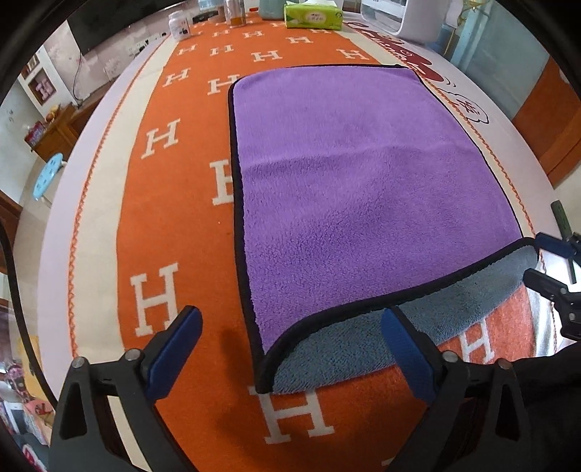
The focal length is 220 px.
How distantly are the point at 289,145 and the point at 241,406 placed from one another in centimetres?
19.8

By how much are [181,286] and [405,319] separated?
0.14 m

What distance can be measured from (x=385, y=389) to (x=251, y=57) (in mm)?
438

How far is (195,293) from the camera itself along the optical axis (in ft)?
0.45

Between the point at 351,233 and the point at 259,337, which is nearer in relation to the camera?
the point at 259,337

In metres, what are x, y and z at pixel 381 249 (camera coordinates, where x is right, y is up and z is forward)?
(0.062, -0.003, 0.141)

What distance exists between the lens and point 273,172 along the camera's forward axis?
16.5 cm

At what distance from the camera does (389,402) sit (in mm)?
110

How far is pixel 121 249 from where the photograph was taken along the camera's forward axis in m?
0.15

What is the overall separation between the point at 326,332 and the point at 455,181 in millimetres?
182

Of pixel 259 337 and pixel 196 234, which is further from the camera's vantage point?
pixel 196 234

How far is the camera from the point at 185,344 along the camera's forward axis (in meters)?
0.09

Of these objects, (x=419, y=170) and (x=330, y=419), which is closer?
(x=330, y=419)

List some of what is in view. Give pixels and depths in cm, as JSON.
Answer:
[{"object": "purple towel", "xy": [363, 189], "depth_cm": 15.7}]

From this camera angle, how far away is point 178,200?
0.536 ft

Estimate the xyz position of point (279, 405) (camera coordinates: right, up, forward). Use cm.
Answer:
(-0.6, -9.8, 11.3)

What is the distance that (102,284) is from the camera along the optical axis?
0.456ft

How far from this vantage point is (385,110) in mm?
194
